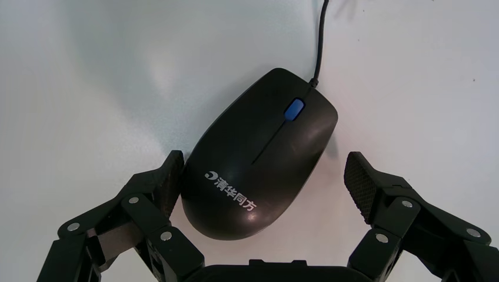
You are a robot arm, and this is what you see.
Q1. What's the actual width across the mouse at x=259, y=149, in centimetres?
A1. 6 centimetres

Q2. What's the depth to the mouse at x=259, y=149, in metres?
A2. 0.13 metres

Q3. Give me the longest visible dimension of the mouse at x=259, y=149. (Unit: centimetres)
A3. 10 centimetres

